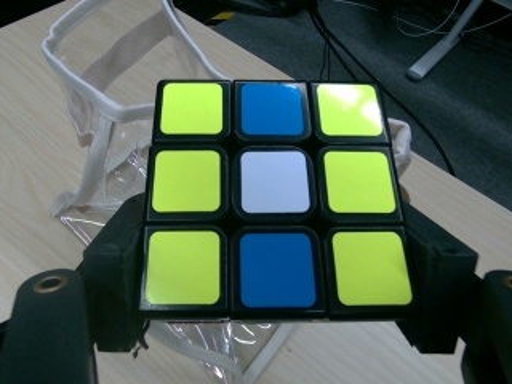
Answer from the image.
<question>will need to grip the cube, how wide is it
No need to be exact. Tell me briefly.</question>
<answer>About 59mm.</answer>
<question>Range to the bag? No need to be exact. Tell me briefly.</question>
<answer>The camera is 198mm from the bag.</answer>
